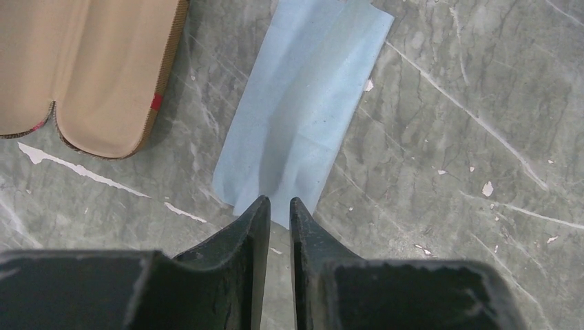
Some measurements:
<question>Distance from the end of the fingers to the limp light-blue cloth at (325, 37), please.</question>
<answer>4.2 inches</answer>
